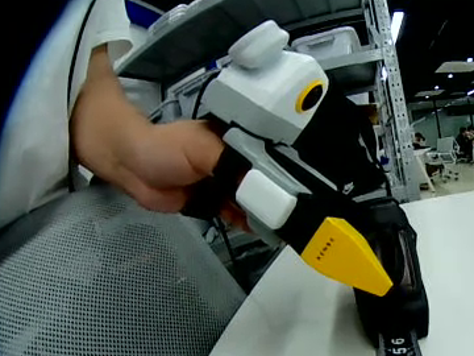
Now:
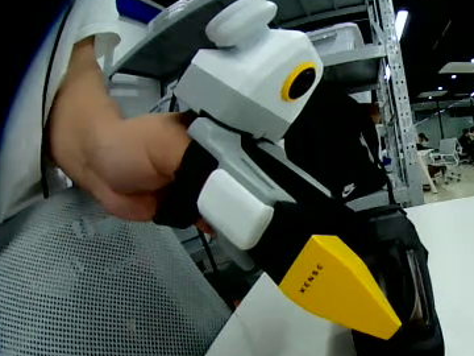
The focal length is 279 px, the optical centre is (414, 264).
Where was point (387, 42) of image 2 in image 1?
[384, 46]
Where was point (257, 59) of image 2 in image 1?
[276, 80]
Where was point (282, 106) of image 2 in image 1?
[296, 116]
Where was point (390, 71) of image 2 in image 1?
[386, 74]
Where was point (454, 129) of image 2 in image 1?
[452, 128]
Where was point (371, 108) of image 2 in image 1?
[369, 110]
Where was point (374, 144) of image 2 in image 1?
[372, 144]
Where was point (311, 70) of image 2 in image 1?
[319, 87]
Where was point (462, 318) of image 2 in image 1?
[450, 291]
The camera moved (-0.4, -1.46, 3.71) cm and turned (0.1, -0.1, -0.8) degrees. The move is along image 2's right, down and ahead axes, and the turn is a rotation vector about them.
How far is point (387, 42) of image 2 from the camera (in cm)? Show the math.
In image 1: (384, 46)
Lens distortion: too large to triangulate
Depth ~ 72.5 cm
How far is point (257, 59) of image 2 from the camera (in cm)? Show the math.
In image 1: (276, 80)
Lens distortion: too large to triangulate
Depth ~ 9.0 cm
